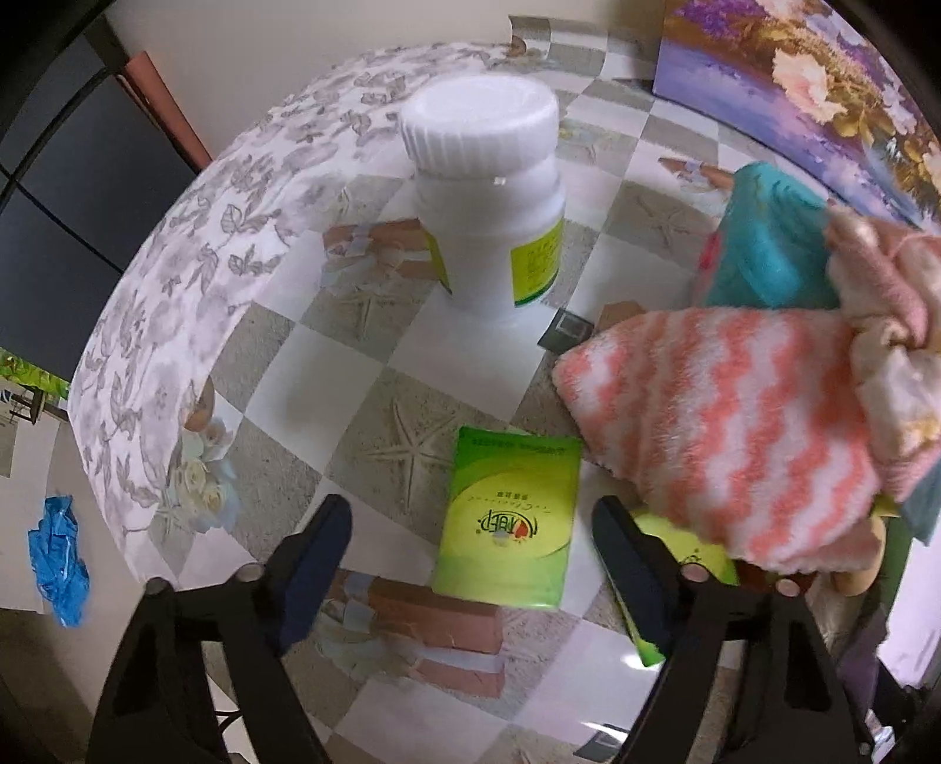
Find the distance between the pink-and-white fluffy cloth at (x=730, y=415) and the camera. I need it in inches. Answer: 3.4
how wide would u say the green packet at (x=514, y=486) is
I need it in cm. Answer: 4.5
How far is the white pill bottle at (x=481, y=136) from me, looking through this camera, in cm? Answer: 7.7
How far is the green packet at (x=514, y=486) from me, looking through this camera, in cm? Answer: 12.5
